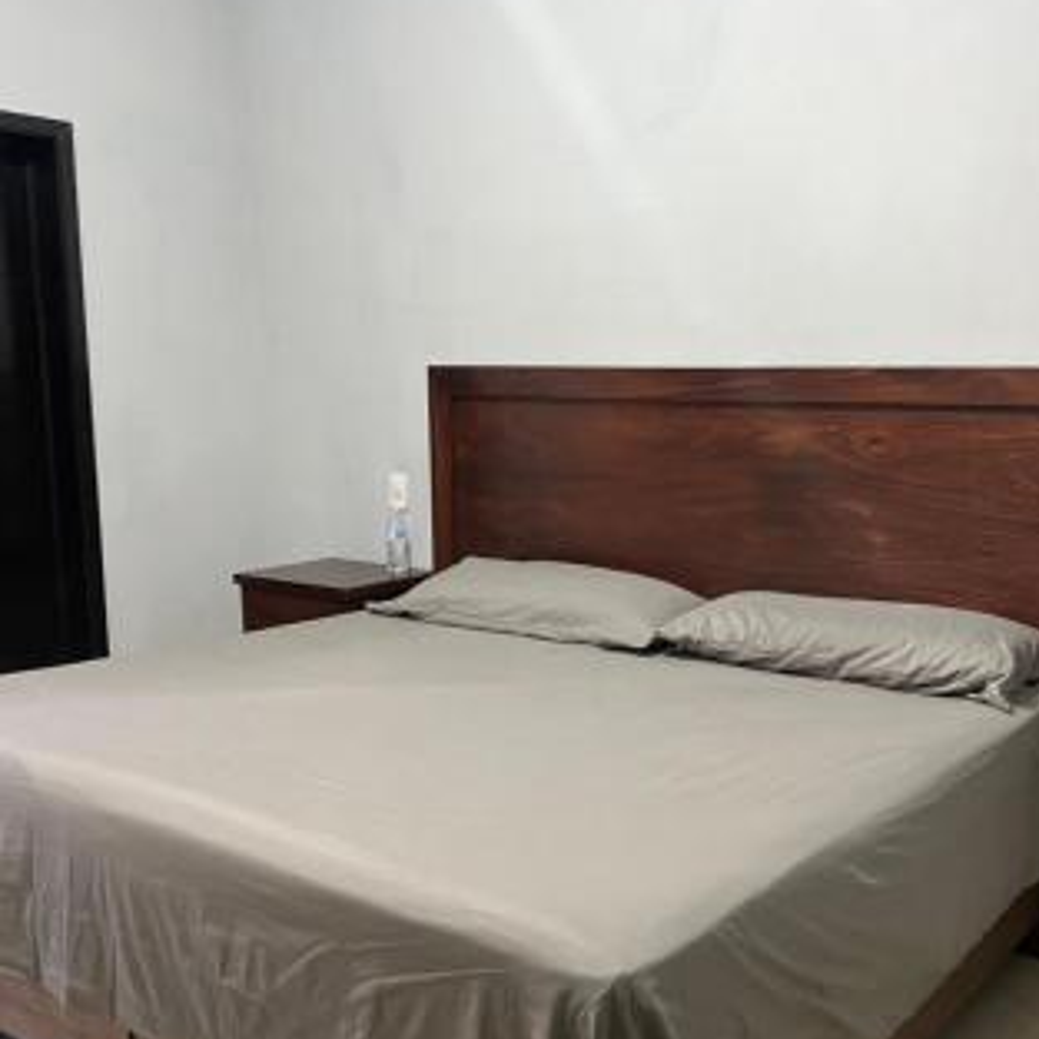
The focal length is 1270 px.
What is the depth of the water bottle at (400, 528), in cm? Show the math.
Edges: (398, 470), (398, 574)
Real size ≈ 30.8 cm
Size in pixels = 574 - 470 = 104 px
Depth = focal length · real size / size in pixels = 1270 · 30.8 / 104 = 376.1 cm
